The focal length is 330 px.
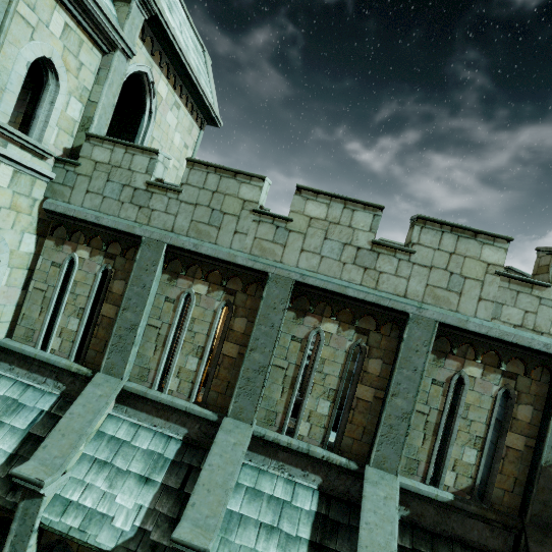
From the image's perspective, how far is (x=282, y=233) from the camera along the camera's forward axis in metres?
7.53

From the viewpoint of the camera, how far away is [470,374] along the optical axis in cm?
696

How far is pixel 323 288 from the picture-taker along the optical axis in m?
7.30

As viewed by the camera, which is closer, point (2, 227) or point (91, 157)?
point (2, 227)

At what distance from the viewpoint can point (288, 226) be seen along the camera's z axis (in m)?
7.53

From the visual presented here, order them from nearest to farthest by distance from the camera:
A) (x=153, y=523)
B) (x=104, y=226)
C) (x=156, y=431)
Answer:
(x=153, y=523) < (x=156, y=431) < (x=104, y=226)

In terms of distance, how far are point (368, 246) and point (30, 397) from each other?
862cm

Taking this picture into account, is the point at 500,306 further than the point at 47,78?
No

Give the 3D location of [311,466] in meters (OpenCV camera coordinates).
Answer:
(0.78, 4.20, 7.17)

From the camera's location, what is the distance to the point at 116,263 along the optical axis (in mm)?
8209

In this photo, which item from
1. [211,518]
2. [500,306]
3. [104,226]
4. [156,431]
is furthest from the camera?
[104,226]

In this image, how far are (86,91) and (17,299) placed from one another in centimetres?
574

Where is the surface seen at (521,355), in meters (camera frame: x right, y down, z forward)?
(5.23, 1.69, 6.81)

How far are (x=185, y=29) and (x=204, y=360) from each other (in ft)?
41.2

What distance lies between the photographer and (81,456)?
7.06 meters

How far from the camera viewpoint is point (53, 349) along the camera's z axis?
27.0 feet

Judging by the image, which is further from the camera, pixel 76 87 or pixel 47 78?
pixel 76 87

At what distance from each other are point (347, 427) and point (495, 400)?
3175 millimetres

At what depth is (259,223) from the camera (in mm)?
7627

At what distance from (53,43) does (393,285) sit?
9.47 m

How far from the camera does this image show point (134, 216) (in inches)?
316

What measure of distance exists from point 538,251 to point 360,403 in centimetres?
536

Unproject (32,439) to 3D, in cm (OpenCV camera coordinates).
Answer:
(-530, 355, 721)
